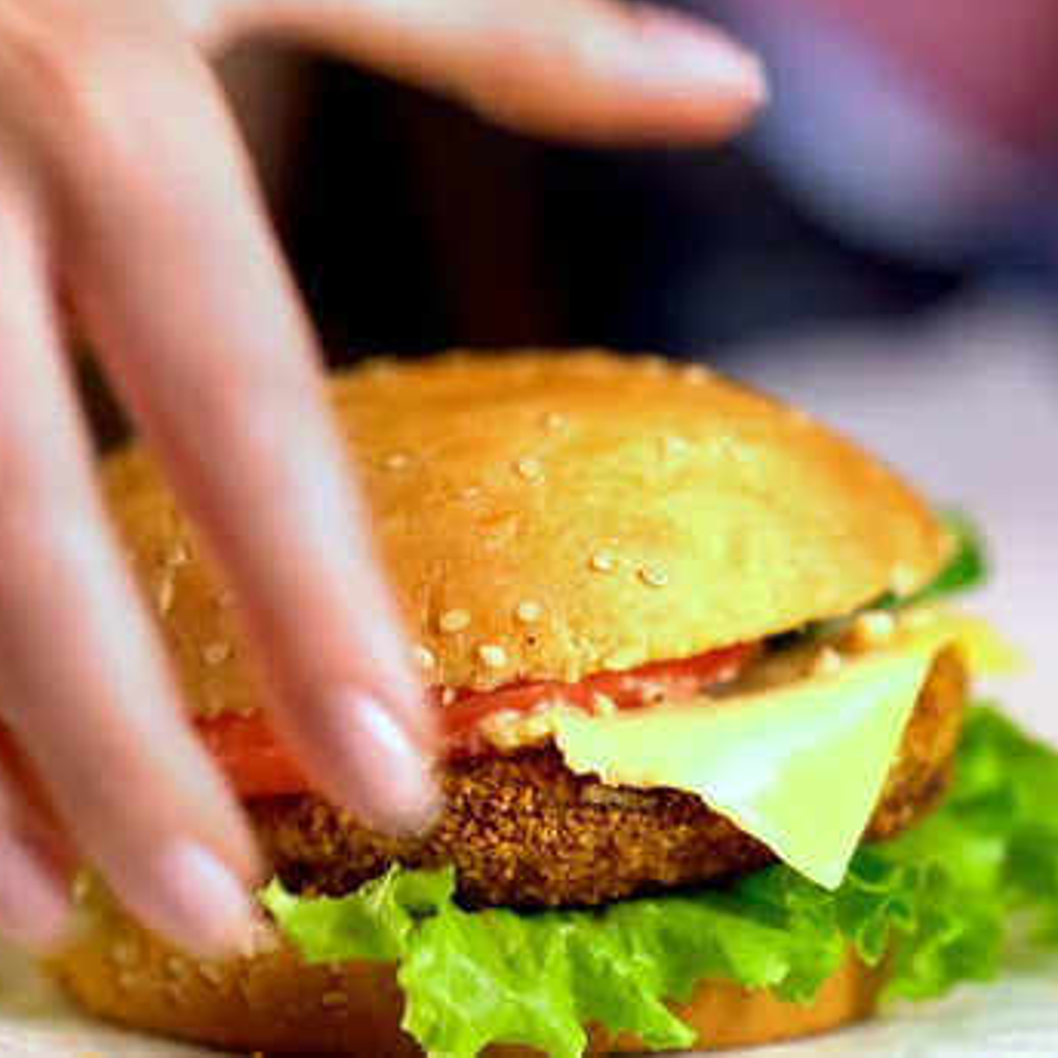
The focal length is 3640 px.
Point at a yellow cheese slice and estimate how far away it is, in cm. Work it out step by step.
Pixel: (788, 745)
Opposite edges: (573, 770), (1010, 665)
Apparent size = sqrt((1010 - 573)^2 + (770 - 665)^2) = 449 px
True size: about 5.6 cm
Distance = focal length * true size / apparent size = 3640 * 5.6 / 449 = 45.4 cm
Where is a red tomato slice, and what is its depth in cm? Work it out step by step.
Pixel: (456, 718)
Opposite edges: (216, 761), (758, 650)
Apparent size = sqrt((758 - 216)^2 + (761 - 650)^2) = 553 px
True size: about 7.0 cm
Distance = focal length * true size / apparent size = 3640 * 7.0 / 553 = 46.1 cm
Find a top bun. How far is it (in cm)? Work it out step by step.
Pixel: (564, 518)
Opposite edges: (127, 542), (927, 505)
Apparent size = sqrt((927 - 127)^2 + (542 - 505)^2) = 801 px
True size: about 10.4 cm
Distance = focal length * true size / apparent size = 3640 * 10.4 / 801 = 47.3 cm
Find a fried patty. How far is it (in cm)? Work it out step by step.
Pixel: (585, 825)
Opposite edges: (272, 862), (948, 776)
Apparent size = sqrt((948 - 272)^2 + (862 - 776)^2) = 681 px
True size: about 8.6 cm
Distance = focal length * true size / apparent size = 3640 * 8.6 / 681 = 46.0 cm
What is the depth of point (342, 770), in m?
0.35
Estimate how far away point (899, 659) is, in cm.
47.9
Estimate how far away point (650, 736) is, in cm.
45.3
